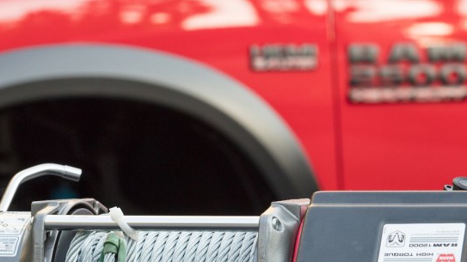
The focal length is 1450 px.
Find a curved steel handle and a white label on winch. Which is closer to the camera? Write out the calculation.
Curved steel handle: at (35, 174), depth ~ 181.5 cm
White label on winch: at (421, 245), depth ~ 148.9 cm
Comparison: 148.9 < 181.5
Closer to the camera: white label on winch
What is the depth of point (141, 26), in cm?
224.3
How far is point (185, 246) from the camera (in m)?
1.660
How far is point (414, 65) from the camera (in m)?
2.267
